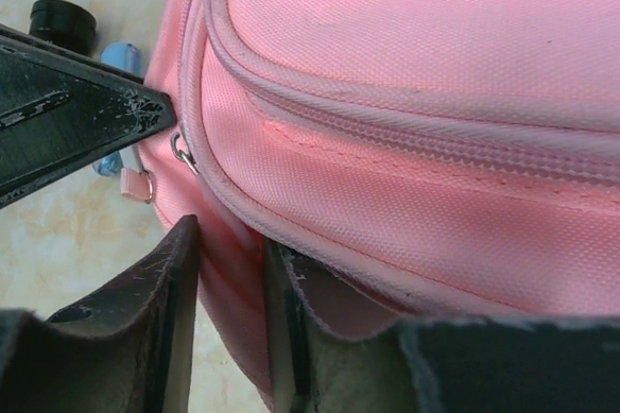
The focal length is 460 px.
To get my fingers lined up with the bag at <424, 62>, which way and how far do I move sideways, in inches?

1.8 in to the right

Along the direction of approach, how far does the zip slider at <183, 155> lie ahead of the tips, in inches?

0.7 in

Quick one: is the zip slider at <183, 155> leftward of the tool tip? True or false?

True

